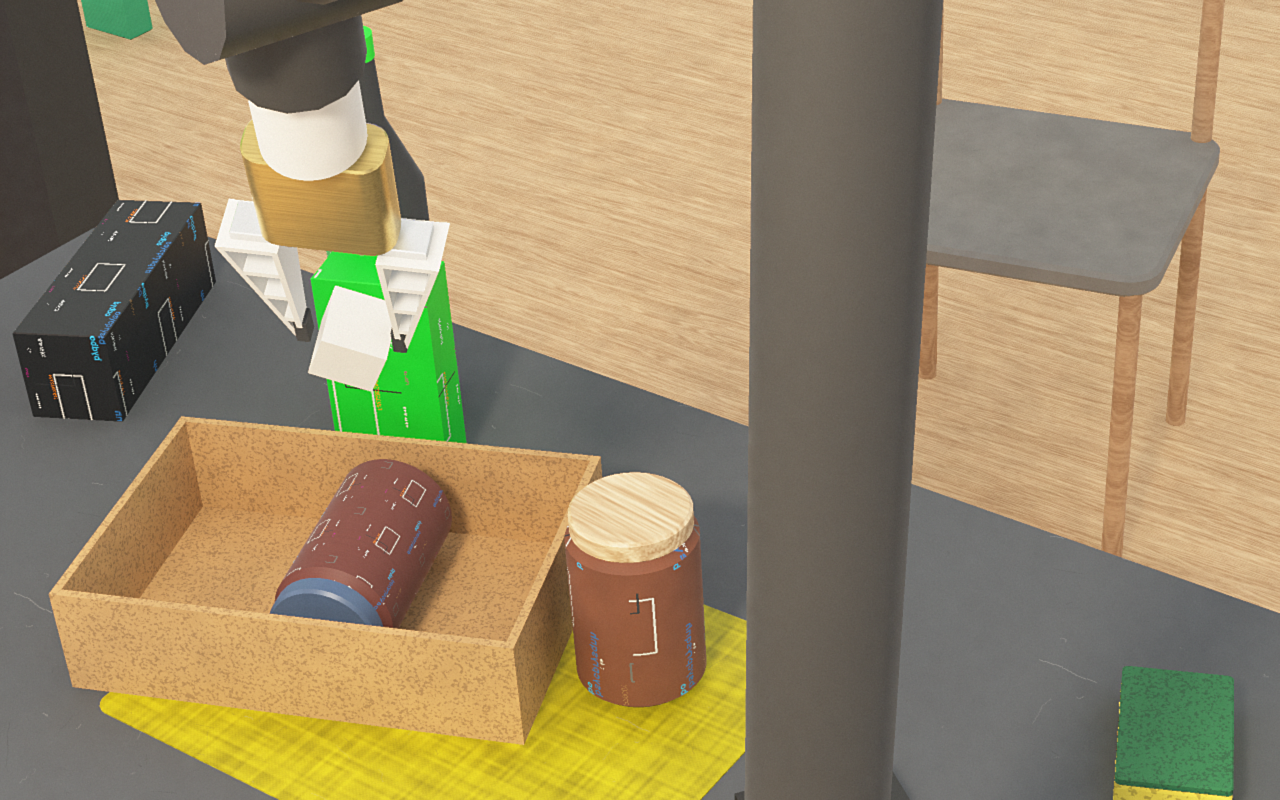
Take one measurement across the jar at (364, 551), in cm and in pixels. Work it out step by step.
Actual size ~ 7.6 cm
Endpoints: (316, 526), (422, 582)
Apparent size = sqrt((422 - 316)**2 + (582 - 526)**2) = 120 px
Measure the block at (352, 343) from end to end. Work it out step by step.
Actual size ~ 4.6 cm
Endpoints: (341, 382), (367, 295)
Apparent size = sqrt((367 - 341)**2 + (382 - 295)**2) = 91 px
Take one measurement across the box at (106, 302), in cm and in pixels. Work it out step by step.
Actual size ~ 10.4 cm
Endpoints: (60, 272), (172, 346)
Apparent size = sqrt((172 - 60)**2 + (346 - 272)**2) = 134 px
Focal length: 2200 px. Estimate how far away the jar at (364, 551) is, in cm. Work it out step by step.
Depth = focal length * actual size / apparent size = 2200 * 7.6 / 120 = 139.3 cm
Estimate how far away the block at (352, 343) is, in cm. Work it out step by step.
Depth = focal length * actual size / apparent size = 2200 * 4.6 / 91 = 111.2 cm
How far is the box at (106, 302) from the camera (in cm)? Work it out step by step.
Depth = focal length * actual size / apparent size = 2200 * 10.4 / 134 = 170.7 cm
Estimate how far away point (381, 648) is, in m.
1.312
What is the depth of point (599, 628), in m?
1.316
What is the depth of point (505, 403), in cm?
164.7
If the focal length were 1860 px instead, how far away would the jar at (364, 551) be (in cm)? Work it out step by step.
Depth = focal length * actual size / apparent size = 1860 * 7.6 / 120 = 117.8 cm
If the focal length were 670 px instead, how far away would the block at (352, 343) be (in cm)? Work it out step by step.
Depth = focal length * actual size / apparent size = 670 * 4.6 / 91 = 33.9 cm
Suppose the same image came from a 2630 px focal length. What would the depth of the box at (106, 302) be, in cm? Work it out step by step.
Depth = focal length * actual size / apparent size = 2630 * 10.4 / 134 = 204.1 cm
